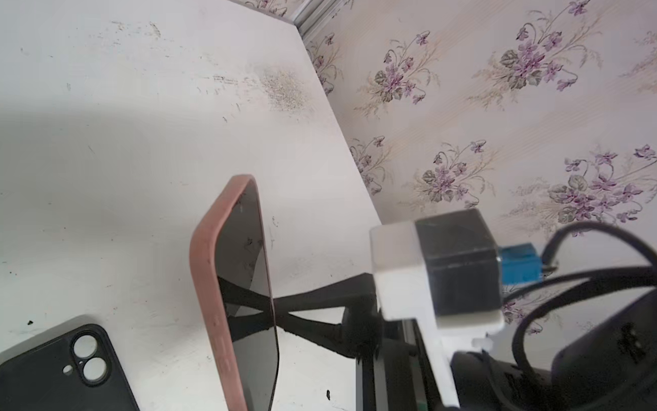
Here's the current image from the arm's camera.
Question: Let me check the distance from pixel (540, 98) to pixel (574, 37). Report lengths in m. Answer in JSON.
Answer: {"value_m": 0.083}

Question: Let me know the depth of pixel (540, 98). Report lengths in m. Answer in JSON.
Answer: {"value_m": 0.626}

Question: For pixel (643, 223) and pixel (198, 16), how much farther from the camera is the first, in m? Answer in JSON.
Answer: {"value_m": 0.084}

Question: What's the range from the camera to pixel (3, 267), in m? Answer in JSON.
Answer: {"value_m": 0.211}

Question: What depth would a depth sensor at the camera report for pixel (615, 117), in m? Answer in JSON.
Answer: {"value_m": 0.585}

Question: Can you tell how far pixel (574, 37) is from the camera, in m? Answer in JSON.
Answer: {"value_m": 0.597}

